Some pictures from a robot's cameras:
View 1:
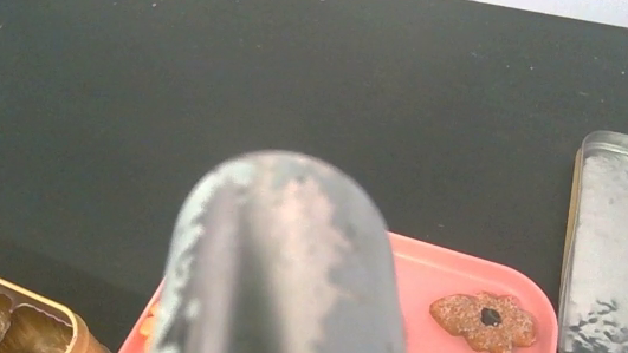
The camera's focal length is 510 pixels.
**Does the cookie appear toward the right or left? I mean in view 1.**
right

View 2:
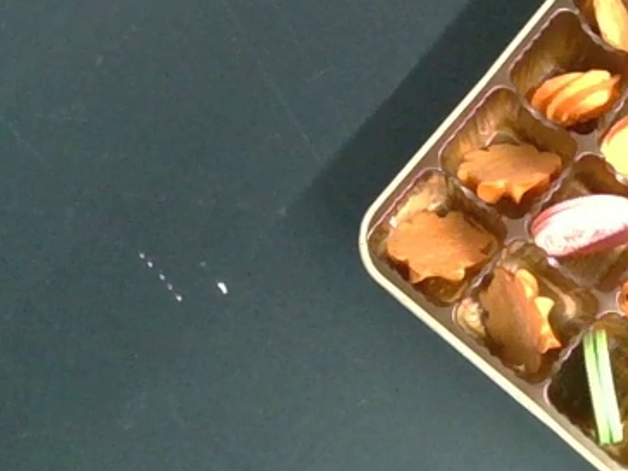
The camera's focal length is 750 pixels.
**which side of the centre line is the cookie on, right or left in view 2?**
right

